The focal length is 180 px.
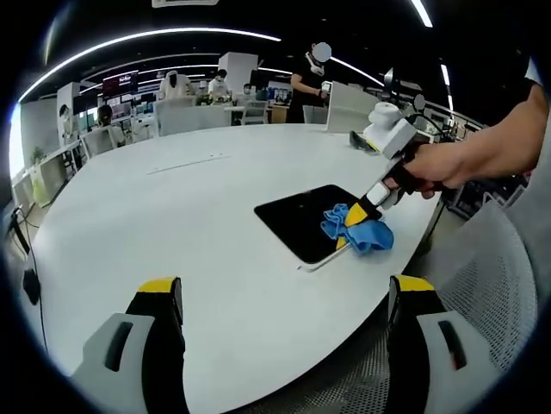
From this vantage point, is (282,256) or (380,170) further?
(380,170)

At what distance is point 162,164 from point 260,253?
53.0cm

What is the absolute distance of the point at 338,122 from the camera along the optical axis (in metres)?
1.16

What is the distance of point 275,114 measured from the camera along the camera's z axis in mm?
3463

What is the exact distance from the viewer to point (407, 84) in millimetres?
3199

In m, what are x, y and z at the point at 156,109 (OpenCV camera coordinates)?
(-1.175, -0.917, 1.179)

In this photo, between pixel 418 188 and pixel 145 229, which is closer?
pixel 418 188

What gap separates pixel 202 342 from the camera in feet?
0.47

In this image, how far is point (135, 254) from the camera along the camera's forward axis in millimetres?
218

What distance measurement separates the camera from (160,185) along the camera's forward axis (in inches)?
15.99

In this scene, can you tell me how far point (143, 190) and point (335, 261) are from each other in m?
0.49

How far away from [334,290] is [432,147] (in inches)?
9.49

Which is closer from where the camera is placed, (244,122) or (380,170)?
(380,170)

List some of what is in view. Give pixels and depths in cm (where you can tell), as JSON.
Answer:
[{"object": "crumpled blue cleaning cloth", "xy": [361, 228], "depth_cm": 26.2}, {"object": "dark rectangular mirror", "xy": [303, 219]}, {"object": "grey mesh chair", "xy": [490, 285]}, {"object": "white table", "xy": [189, 215], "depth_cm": 31.8}]

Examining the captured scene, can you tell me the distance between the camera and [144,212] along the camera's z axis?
0.31m

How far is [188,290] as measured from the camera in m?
0.19

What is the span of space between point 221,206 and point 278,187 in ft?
0.47

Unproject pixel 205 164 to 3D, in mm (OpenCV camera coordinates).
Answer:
(-253, -144, 536)
